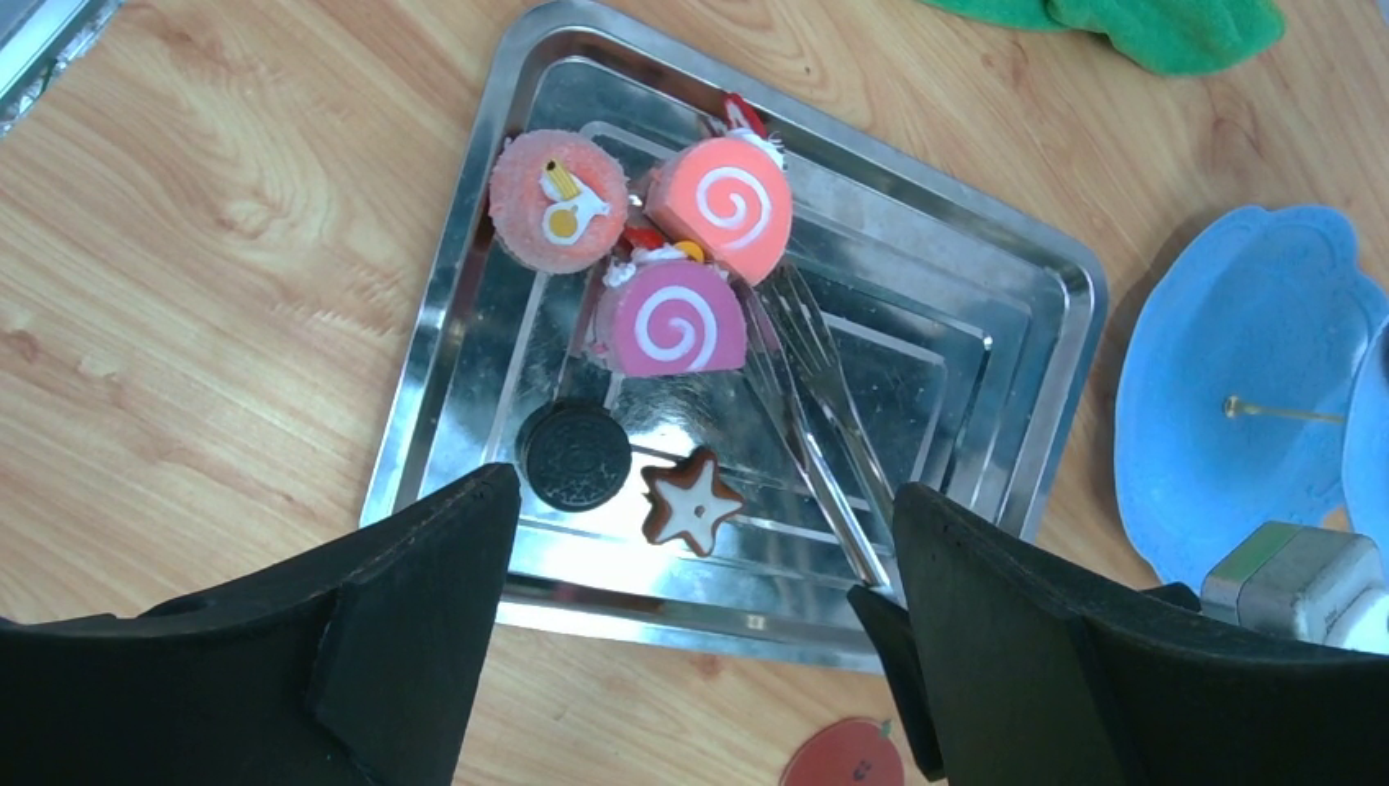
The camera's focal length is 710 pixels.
Operator: to bring the steel tray at (957, 287) to the pink cake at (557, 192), closer to camera or farther from camera? Answer in JSON.
Robot: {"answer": "closer"}
Operator: Does the pink cake have a width below 6.7 centimeters? Answer in JSON.
Robot: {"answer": true}
Operator: When the steel tray at (957, 287) is moved to the black disc, does it go right or left in the photo? Answer in JSON.
Robot: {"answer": "left"}
Operator: With the steel tray at (957, 287) as reference, answer right or left: where is the pink cake in the image? Answer in JSON.
Robot: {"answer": "left"}
